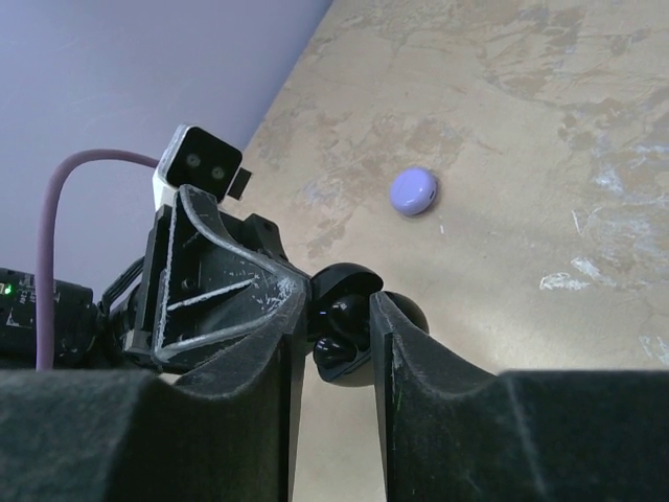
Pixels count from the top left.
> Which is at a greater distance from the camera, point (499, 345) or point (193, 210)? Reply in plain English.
Of point (499, 345) and point (193, 210), the one farther from the camera is point (499, 345).
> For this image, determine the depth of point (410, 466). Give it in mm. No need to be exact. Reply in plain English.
The estimated depth of point (410, 466) from the camera is 71 mm.
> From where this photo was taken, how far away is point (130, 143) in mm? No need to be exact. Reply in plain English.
From the viewpoint of this photo, point (130, 143) is 620 mm away.
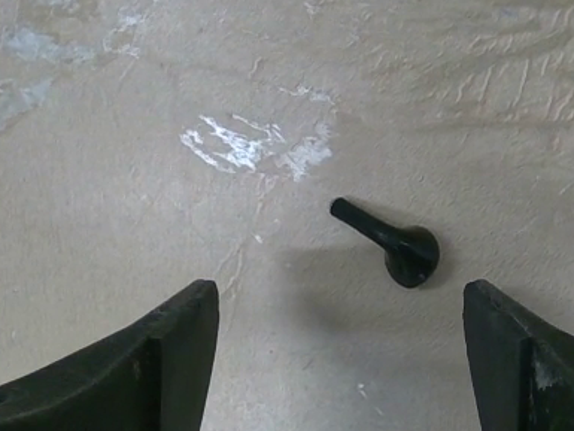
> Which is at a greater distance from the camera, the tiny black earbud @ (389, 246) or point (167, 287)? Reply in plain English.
Of the tiny black earbud @ (389, 246) and point (167, 287), the one farther from the camera is point (167, 287).
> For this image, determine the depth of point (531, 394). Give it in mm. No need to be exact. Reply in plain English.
The estimated depth of point (531, 394) from the camera is 91 mm.
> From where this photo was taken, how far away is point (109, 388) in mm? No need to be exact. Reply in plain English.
From the viewpoint of this photo, point (109, 388) is 85 mm away.
